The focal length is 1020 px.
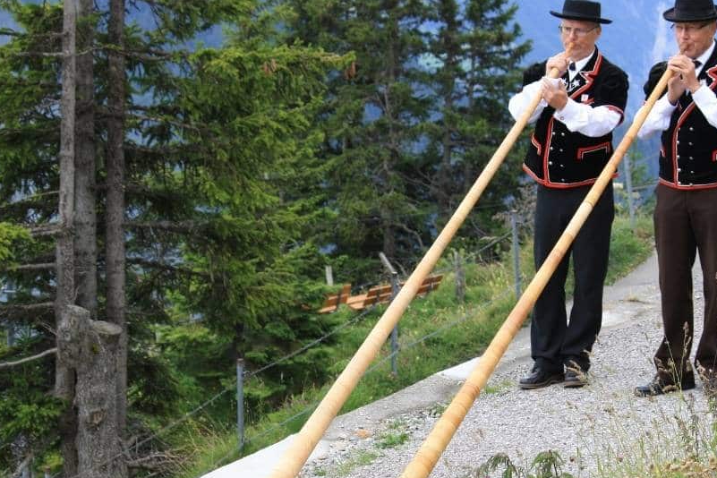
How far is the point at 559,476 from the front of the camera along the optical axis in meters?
3.91

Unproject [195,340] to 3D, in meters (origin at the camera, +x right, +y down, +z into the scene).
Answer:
(-2.34, 1.46, 14.68)

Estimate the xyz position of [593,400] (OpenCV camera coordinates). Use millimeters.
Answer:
(1330, 916, 5740)

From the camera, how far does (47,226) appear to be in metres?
8.96

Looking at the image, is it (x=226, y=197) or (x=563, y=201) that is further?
(x=226, y=197)

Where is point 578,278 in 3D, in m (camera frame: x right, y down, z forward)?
(1.30, 0.24, 6.01)

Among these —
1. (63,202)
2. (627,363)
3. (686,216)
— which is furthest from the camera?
(63,202)

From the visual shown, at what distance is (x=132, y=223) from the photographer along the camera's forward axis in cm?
1022

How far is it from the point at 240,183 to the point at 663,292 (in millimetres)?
5235

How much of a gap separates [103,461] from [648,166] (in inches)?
725

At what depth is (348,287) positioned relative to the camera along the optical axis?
859 inches

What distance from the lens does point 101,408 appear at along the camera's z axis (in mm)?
8794

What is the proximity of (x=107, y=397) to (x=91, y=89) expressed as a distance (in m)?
3.05

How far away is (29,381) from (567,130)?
5933mm

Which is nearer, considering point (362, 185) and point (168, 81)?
point (168, 81)

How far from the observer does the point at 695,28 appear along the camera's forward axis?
206 inches

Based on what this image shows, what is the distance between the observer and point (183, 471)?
8837 millimetres

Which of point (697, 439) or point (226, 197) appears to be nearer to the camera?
point (697, 439)

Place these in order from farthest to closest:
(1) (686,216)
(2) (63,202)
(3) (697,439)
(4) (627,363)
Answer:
1. (2) (63,202)
2. (4) (627,363)
3. (1) (686,216)
4. (3) (697,439)

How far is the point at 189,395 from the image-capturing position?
42.9 feet

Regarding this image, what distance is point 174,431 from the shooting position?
37.0 ft

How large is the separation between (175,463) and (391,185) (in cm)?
1573

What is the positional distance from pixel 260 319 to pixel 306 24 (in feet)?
48.3
